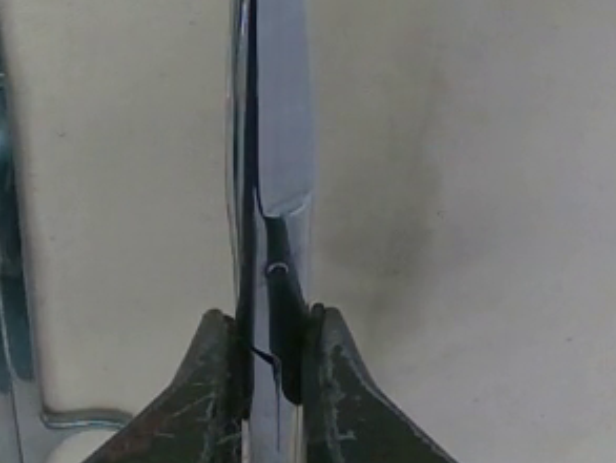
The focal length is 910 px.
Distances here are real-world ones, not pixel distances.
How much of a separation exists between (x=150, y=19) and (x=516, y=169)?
0.078m

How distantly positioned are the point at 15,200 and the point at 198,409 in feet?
0.242

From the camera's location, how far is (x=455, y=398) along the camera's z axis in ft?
0.660

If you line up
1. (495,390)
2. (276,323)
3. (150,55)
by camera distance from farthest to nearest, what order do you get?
(495,390), (150,55), (276,323)

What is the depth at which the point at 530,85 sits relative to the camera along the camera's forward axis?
0.571 ft

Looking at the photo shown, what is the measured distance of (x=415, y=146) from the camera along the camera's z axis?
17.3cm

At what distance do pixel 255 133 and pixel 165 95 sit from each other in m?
0.038

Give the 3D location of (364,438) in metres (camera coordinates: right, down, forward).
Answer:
(0.006, 0.021, 0.092)

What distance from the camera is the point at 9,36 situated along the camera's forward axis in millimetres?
146

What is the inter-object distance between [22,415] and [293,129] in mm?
86

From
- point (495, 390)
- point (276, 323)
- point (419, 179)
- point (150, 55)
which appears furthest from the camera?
point (495, 390)

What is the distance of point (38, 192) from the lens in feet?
0.519

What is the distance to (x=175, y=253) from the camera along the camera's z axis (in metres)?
0.169

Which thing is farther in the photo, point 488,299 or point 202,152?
point 488,299

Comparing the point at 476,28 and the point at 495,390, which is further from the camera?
the point at 495,390

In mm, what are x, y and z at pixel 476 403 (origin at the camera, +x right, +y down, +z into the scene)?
(37, 38, 203)

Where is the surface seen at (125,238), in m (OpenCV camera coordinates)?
(-0.033, 0.001, 0.166)

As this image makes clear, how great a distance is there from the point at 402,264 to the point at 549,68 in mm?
48

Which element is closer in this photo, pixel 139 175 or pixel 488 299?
pixel 139 175

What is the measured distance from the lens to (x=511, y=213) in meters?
0.185

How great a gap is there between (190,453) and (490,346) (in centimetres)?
12.1

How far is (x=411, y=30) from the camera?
163mm

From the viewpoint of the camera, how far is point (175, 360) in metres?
0.179
